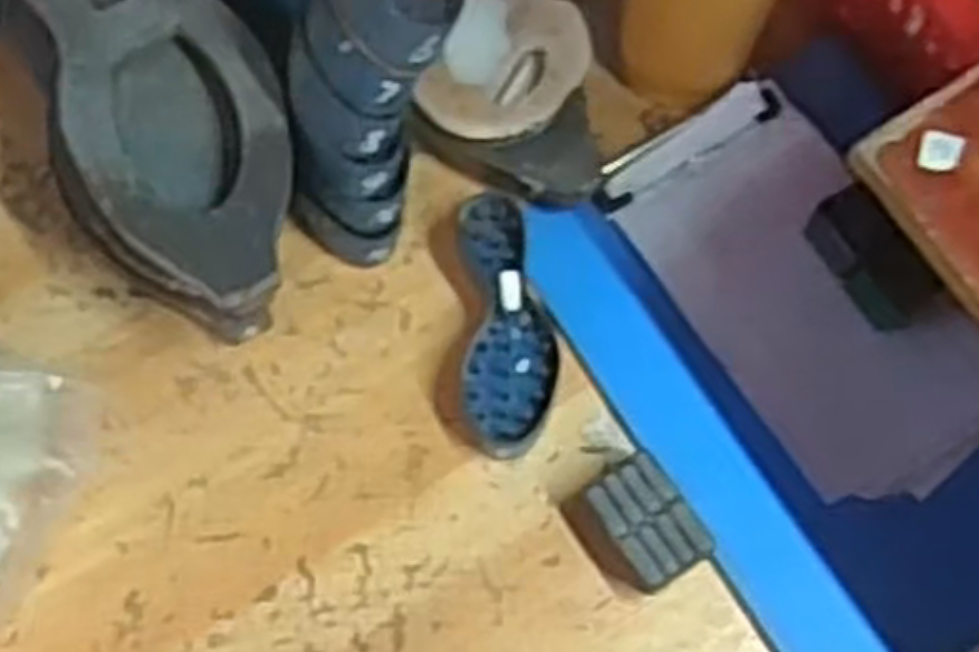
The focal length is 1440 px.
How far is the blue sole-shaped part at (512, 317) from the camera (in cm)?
75.5
